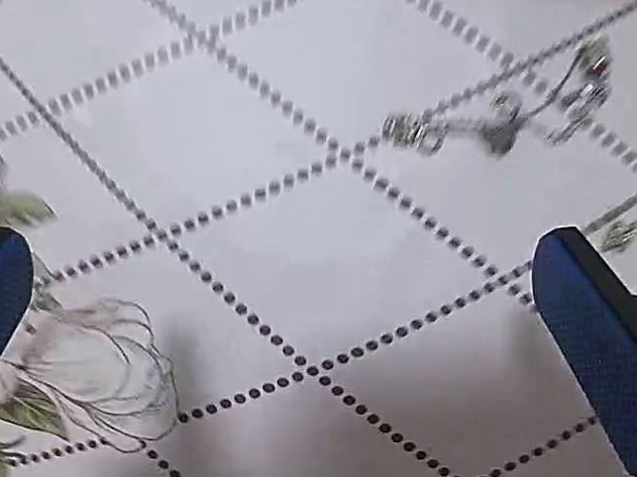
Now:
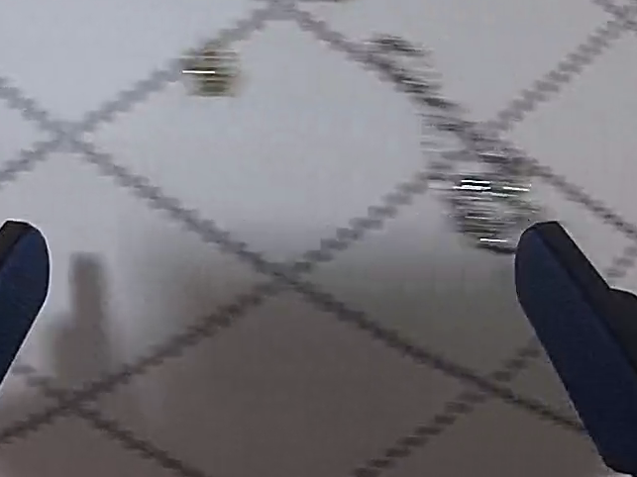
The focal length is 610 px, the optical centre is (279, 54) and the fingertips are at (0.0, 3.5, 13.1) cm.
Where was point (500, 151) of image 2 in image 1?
out of view
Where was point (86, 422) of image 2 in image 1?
out of view
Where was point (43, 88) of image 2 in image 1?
[481, 241]
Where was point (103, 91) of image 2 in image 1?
[532, 246]
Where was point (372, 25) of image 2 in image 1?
out of view
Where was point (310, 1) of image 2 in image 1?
out of view
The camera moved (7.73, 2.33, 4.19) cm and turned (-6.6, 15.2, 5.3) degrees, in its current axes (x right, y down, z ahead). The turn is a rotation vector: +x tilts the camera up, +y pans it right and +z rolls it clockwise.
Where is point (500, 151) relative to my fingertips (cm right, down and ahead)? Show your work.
Match in image 1: out of view, so can't triangulate
Depth by eye ≈ 15.2 cm
Right of the camera ≈ 5.8 cm
Down from the camera ≈ 2.5 cm
From the fingertips = (right, down, depth) - fingertips = (5.8, 2.5, 15.2) - (0.0, 3.5, 13.1) = (5.8, -1.0, 2.1) cm
Between the fingers? no
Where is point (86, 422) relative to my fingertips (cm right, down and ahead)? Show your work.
Match in image 1: out of view, so can't triangulate
Depth by eye ≈ 12.5 cm
Right of the camera ≈ -4.8 cm
Down from the camera ≈ 9.1 cm
From the fingertips = (right, down, depth) - fingertips = (-4.8, 9.1, 12.5) - (0.0, 3.5, 13.1) = (-4.8, 5.6, -0.6) cm
Between the fingers? no
